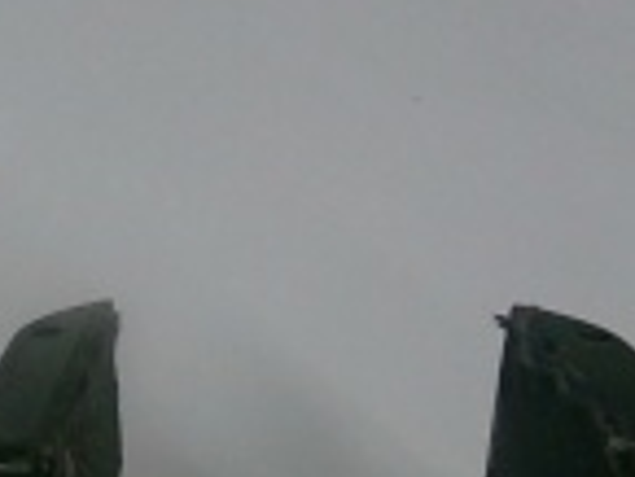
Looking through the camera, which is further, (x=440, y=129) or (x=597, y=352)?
(x=440, y=129)

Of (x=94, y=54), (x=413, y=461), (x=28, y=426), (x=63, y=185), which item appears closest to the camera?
(x=28, y=426)

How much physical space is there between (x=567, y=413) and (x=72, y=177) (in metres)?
0.154

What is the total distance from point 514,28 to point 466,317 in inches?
4.25

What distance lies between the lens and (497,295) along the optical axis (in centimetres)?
22.6

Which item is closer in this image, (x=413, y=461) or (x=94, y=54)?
(x=413, y=461)

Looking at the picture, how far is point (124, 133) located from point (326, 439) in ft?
0.294

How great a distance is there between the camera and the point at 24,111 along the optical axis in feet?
0.735

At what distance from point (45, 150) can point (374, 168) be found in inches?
3.14

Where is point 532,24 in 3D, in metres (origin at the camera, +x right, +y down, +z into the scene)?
(0.061, -0.062, 0.294)

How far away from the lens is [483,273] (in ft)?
0.751

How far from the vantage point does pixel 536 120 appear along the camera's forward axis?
26.8cm

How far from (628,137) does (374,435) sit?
125mm

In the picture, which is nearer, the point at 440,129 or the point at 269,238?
the point at 269,238

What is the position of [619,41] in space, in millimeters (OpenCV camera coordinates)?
(88, -57, 299)

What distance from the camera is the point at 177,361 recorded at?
192 millimetres

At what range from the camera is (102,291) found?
19.8 cm

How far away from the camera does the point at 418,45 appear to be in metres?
0.275

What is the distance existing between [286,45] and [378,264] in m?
0.073

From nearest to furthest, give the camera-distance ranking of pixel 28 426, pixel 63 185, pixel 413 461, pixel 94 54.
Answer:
pixel 28 426 < pixel 413 461 < pixel 63 185 < pixel 94 54

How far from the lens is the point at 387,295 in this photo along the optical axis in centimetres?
21.7

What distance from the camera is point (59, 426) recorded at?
0.248 ft

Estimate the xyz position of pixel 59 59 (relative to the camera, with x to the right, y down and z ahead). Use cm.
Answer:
(-6.5, -4.5, 23.8)
